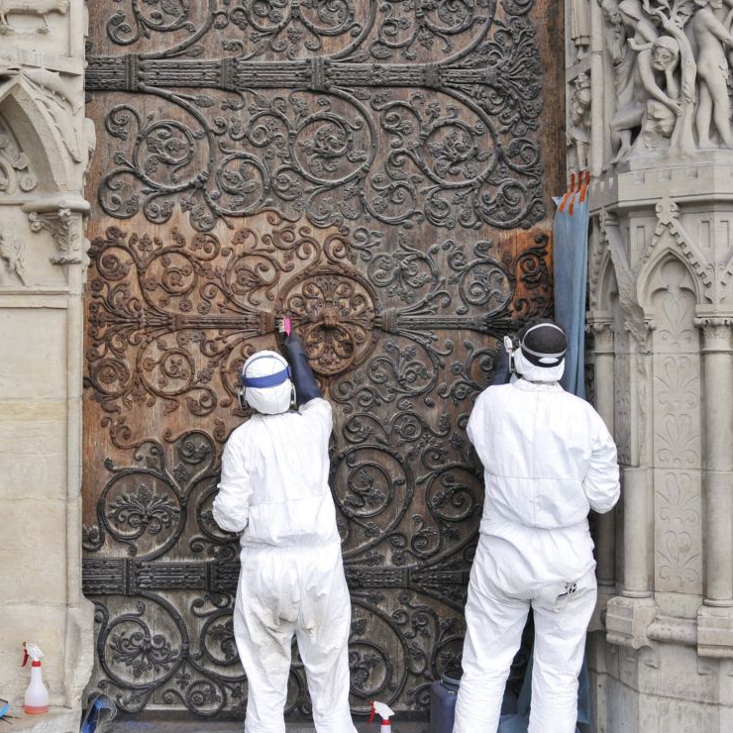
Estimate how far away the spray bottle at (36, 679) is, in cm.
506.2
